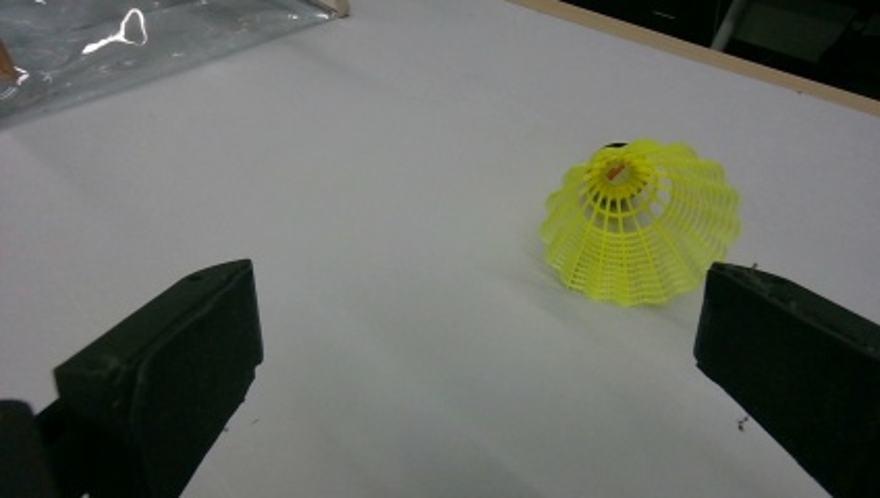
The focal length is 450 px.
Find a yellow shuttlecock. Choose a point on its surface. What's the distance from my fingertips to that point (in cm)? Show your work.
Where the fingertips would meet: pixel (474, 274), depth ~ 11.2 cm
Yellow shuttlecock: pixel (640, 227), depth ~ 19.2 cm
Ahead = object depth - fingertip depth = 19.2 - 11.2 = 8.0 cm
Right of the fingertips ~ 7.7 cm
Down from the fingertips ~ -1.5 cm
Straight-line distance = sqrt(ahead**2 + right**2 + down**2) = sqrt(8.0**2 + 7.7**2 + (-1.5)**2) = 11.2 cm
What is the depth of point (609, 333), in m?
0.168
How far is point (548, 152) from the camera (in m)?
0.244
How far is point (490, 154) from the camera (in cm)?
24.1
